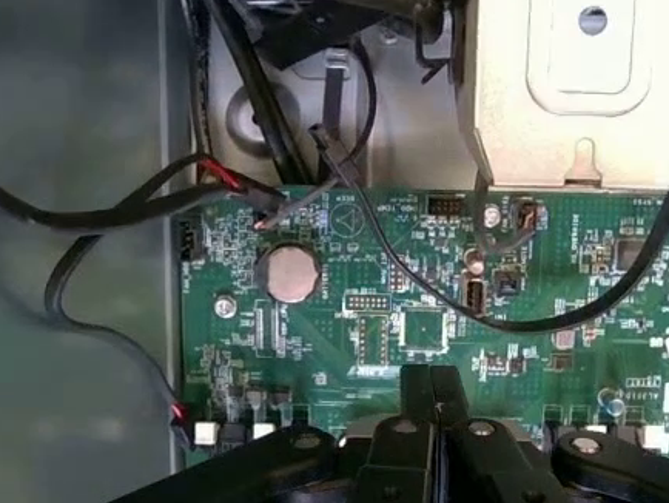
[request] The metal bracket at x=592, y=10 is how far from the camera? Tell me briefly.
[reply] Maybe 12.1 cm.
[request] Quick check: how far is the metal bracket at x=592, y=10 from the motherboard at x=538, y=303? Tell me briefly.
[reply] It comes to 12.0 cm.
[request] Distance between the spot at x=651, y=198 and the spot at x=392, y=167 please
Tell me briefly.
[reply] Best guess: 9.4 cm.
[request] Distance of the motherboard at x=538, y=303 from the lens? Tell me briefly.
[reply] I'd estimate 21.6 cm.
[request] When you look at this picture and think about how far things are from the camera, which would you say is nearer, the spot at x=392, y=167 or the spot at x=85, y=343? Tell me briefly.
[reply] Going with the spot at x=85, y=343.
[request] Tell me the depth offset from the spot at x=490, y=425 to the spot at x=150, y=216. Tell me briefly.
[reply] 3.0 cm more distance.
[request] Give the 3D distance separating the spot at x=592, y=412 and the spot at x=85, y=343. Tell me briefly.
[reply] Best guess: 17.5 cm.
